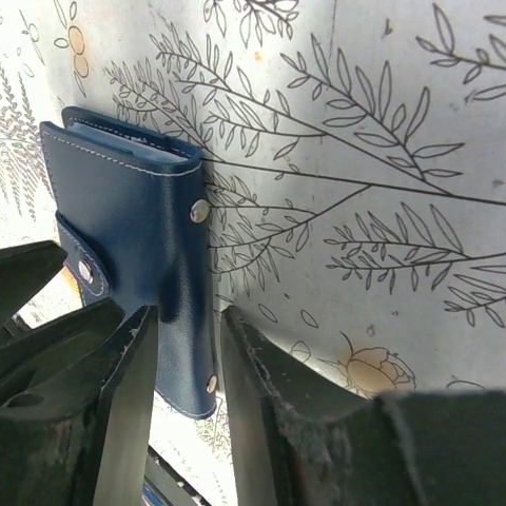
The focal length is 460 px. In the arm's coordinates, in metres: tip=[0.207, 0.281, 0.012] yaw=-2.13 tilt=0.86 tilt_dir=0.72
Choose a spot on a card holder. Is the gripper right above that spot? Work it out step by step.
Card holder: pixel (123, 171)
Going straight down, the gripper lands at: (189, 314)
Gap right in the picture ~ -0.022 m
Gap up in the picture ~ 0.044 m
Picture right, in the arm's axes = (cos(yaw), sin(yaw)) = (cos(-2.13), sin(-2.13)) = (-0.531, -0.848)
Picture up, in the arm's axes = (-sin(yaw), cos(yaw)) = (0.848, -0.531)
Move = gap right * picture right + gap up * picture up = -0.022 * (-0.531, -0.848) + 0.044 * (0.848, -0.531) = (0.049, -0.005) m
New position = tip + move = (0.207, 0.281) + (0.049, -0.005) = (0.256, 0.276) m
Length of the move = sqrt(0.049**2 + (-0.005)**2) = 0.049 m
Lined up (within 0.02 m)? 0.049 >= 0.02, so no
